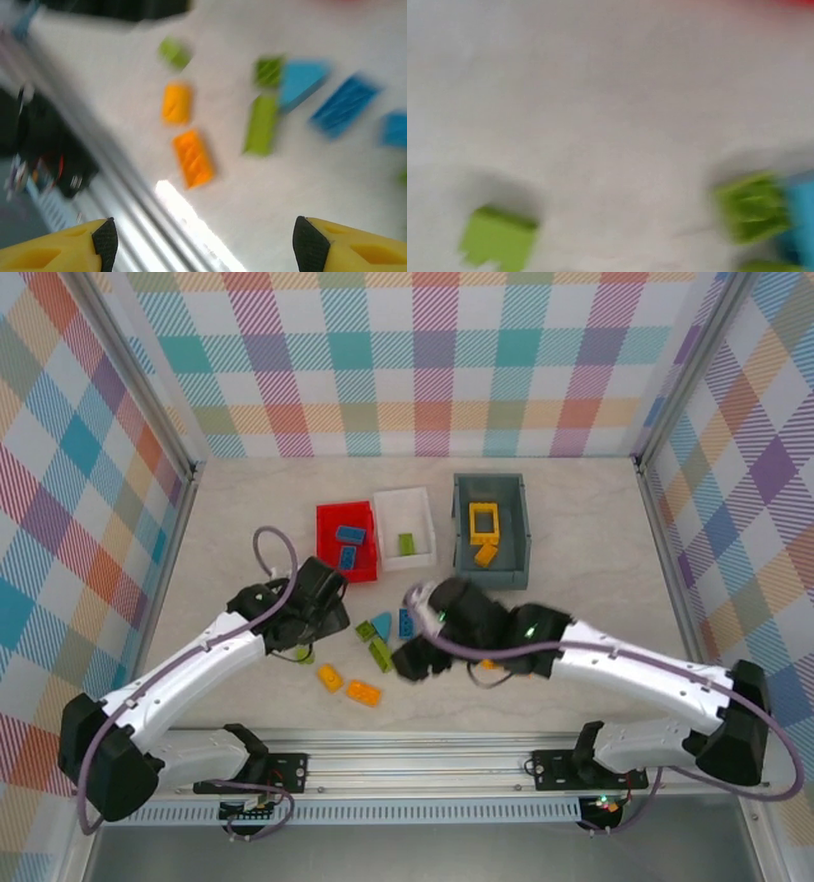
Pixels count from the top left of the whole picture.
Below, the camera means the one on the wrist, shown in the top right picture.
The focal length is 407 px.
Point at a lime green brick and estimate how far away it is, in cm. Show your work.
Pixel: (498, 239)
Edge pixels: (465, 230), (529, 251)
Size in pixels = √((529 - 465)² + (251 - 230)²) = 67 px
True size ≈ 3.0 cm
Depth = focal length × true size / size in pixels = 407 × 3.0 / 67 = 18.2 cm
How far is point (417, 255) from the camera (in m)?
0.207
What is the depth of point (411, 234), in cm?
20.7
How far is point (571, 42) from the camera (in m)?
0.219
